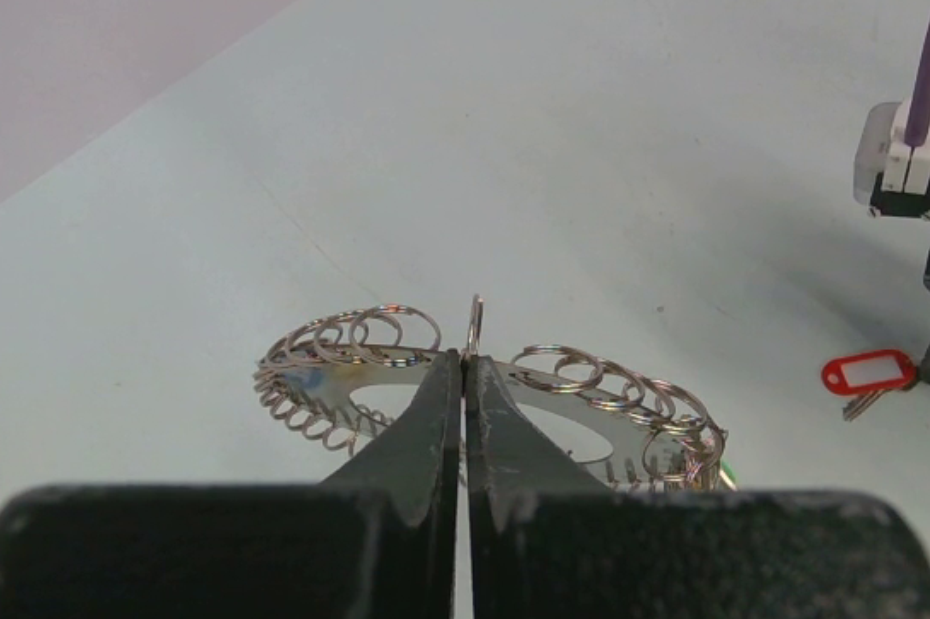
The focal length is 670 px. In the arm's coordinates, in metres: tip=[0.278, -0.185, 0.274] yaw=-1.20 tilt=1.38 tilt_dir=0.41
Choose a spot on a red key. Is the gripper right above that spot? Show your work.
Red key: pixel (877, 370)
Where the gripper would land: (562, 538)
Gap right in the image ≈ 0.187 m
Gap up in the image ≈ 0.085 m
Image right, in the arm's axes = (cos(yaw), sin(yaw)) = (cos(-1.20), sin(-1.20)) = (0.362, -0.932)
Image up, in the arm's axes = (-sin(yaw), cos(yaw)) = (0.932, 0.362)
Move = gap right · image right + gap up · image up = 0.187 · (0.362, -0.932) + 0.085 · (0.932, 0.362) = (0.147, -0.144) m
Target = tip + move = (0.278, -0.185) + (0.147, -0.144) = (0.425, -0.329) m
Length of the move = √(0.147² + (-0.144)²) = 0.206 m
Lined up (within 0.02 m)? 0.206 ≥ 0.02, so no
